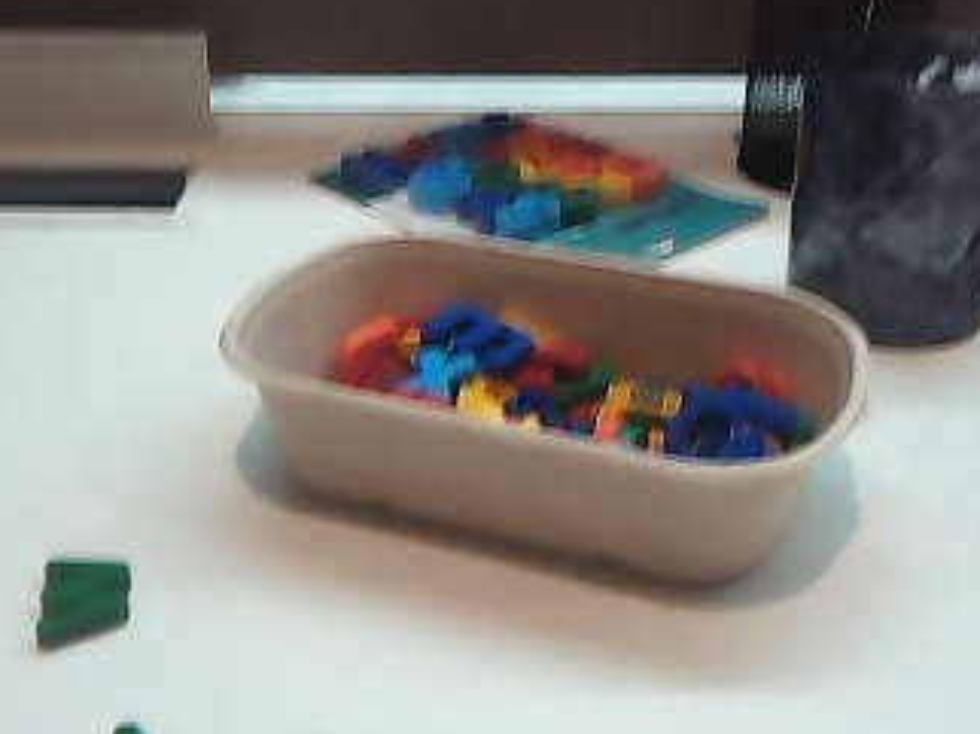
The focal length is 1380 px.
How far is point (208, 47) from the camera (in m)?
0.72
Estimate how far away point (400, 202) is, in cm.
62.5
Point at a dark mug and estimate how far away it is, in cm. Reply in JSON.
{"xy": [914, 114], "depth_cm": 46.0}
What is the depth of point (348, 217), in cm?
61.2
